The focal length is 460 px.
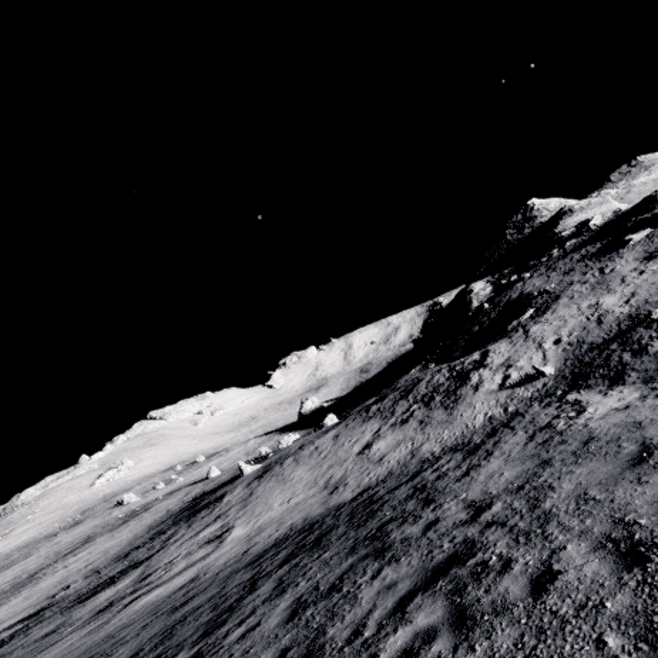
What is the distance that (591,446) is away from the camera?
32.8 ft

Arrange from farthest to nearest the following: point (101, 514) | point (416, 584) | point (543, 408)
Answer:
point (101, 514) > point (543, 408) > point (416, 584)

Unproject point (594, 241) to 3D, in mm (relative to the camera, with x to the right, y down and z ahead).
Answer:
(26045, -8614, 45317)

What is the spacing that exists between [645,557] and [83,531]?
2503 inches

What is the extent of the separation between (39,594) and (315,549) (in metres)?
27.3

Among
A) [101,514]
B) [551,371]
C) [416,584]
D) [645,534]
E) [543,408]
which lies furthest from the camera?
[101,514]

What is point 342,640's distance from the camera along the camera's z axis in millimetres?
6651

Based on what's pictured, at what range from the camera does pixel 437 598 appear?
6.49 m

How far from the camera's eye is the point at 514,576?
616 centimetres

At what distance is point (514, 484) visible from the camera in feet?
30.9

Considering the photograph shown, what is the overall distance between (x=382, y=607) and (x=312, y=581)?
3185 millimetres

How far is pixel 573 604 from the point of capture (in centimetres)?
504

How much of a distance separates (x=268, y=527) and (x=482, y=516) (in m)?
12.3

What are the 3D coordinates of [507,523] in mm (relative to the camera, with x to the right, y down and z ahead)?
(3040, 3320, 7953)

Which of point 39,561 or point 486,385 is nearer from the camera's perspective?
point 486,385

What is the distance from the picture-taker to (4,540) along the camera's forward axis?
75.5 metres

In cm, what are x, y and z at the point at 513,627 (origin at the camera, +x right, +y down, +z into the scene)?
(201, 326, 512)

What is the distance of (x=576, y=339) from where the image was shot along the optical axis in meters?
22.3

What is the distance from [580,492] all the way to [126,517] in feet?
171

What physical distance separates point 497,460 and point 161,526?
29.3 meters

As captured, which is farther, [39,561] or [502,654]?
[39,561]

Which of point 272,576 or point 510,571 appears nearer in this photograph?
point 510,571

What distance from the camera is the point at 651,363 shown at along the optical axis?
1548cm
